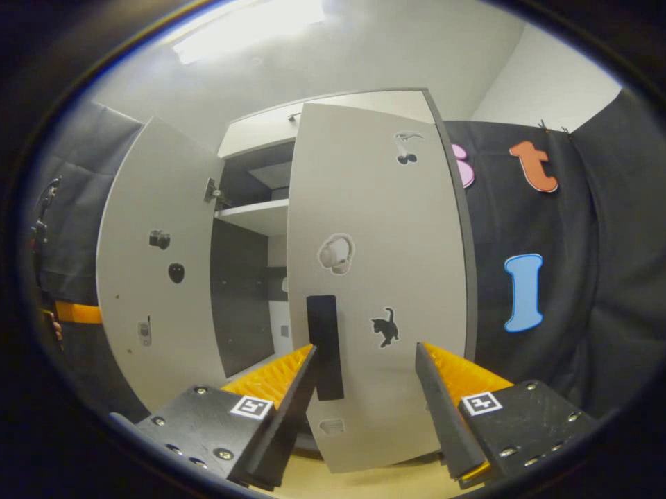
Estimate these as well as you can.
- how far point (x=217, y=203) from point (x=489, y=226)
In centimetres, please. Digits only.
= 81.7
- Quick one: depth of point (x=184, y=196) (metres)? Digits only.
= 0.340
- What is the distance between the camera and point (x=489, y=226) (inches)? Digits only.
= 24.8
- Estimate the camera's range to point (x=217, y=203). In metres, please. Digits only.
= 0.426
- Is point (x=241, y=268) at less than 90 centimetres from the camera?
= Yes.
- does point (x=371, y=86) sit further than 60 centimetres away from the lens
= Yes.
